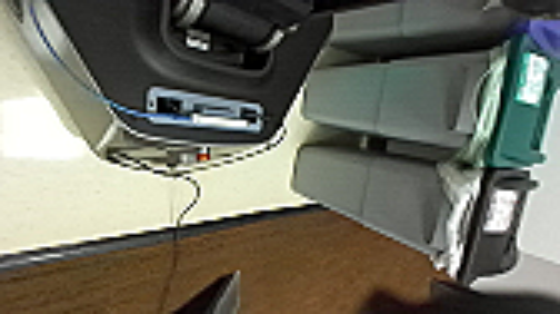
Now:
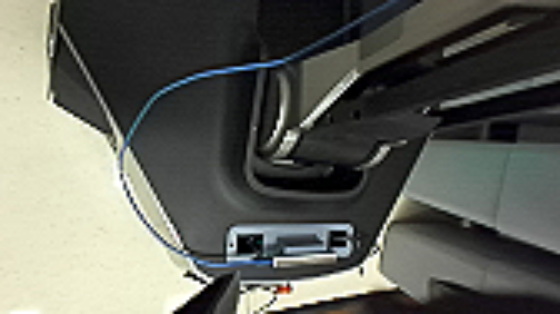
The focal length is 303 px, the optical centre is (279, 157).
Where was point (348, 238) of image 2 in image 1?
[257, 116]
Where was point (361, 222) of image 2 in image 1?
[269, 103]
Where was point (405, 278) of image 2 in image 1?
[314, 190]
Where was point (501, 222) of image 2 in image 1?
[380, 125]
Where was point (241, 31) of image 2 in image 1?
out of view
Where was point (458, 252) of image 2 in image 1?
[351, 157]
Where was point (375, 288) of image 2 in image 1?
[289, 205]
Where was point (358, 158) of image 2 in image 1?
[262, 33]
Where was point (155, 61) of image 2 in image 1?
out of view
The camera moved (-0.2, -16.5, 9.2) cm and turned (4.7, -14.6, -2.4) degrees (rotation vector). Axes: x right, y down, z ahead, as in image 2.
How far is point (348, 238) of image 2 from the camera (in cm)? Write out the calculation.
Same point in image 1: (257, 116)
Lens distortion: small
Corrected for the turn = (257, 116) rotated by (-4.7, 14.6, 2.4) degrees = (336, 142)
Shift in y = 142 - 238 = -96 px
Pixels from centre = 142 - 157 = -15 px
Depth = (focal length · move down - pixels from centre · move ahead) / shift = (303 · (-16.5) - (-15) · 9.2) / (-96) = (-4999.5 - (-138)) / (-96) = -4861.5 / (-96) = 50.6 cm
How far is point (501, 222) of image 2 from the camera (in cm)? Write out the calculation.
Same point in image 1: (380, 125)
Lens distortion: small
Corrected for the turn = (380, 125) rotated by (-4.7, 14.6, 2.4) degrees = (476, 154)
Shift in y = 154 - 222 = -68 px
Pixels from centre = 154 - 157 = -3 px
Depth = (focal length · move down - pixels from centre · move ahead) / shift = (303 · (-16.5) - (-3) · 9.2) / (-68) = (-4999.5 - (-27.6)) / (-68) = -4971.9 / (-68) = 73.1 cm
